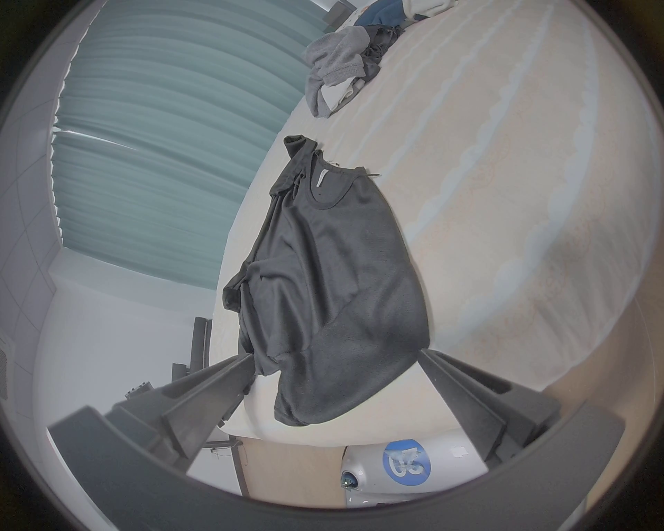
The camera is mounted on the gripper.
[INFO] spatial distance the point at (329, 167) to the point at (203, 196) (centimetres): 176.3
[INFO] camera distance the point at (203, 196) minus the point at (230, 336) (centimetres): 92.0
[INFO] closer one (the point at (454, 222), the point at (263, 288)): point at (454, 222)
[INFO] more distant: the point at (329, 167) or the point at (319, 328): point at (329, 167)
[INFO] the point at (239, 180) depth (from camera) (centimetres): 144.7
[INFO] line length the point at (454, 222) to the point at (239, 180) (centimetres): 179.9
